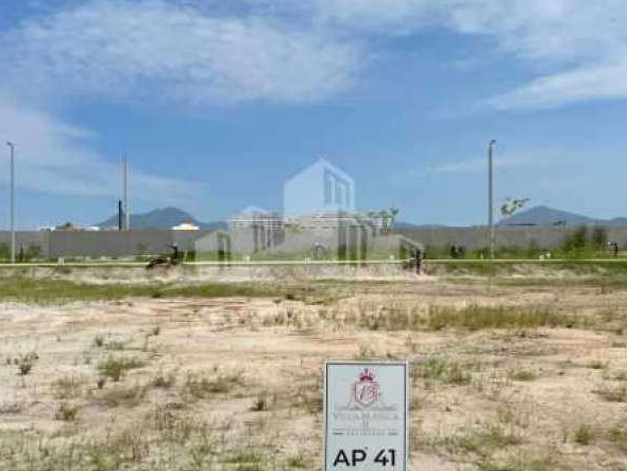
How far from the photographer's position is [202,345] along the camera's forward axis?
16.3 meters

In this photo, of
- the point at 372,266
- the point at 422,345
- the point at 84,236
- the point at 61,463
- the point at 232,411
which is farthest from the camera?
the point at 84,236

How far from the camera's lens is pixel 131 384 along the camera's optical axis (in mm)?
11660

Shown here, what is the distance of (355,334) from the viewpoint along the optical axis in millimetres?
17740

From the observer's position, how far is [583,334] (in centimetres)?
1785

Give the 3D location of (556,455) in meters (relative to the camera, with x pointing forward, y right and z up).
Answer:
(7.97, 2.43, -2.20)

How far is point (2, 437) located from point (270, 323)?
38.8 feet

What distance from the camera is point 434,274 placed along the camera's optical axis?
44631 millimetres

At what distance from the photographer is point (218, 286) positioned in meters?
33.9

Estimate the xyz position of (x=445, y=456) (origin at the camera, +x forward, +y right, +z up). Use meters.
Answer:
(7.90, 1.31, -2.19)

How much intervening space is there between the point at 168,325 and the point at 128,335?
2.16 m

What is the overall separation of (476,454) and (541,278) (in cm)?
3884

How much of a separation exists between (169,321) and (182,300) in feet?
25.1

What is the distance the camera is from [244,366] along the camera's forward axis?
1337cm

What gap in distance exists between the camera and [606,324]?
1966 centimetres

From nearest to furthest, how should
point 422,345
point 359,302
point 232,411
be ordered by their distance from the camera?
point 232,411 < point 422,345 < point 359,302

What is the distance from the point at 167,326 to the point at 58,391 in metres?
8.80

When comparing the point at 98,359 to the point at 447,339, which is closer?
the point at 98,359

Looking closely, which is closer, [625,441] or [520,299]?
[625,441]

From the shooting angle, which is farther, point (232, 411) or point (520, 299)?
point (520, 299)

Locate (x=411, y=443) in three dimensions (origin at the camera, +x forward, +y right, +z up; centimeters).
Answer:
(840, 104, -220)

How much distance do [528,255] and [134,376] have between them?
49208 mm

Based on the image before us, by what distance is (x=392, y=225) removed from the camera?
237 feet
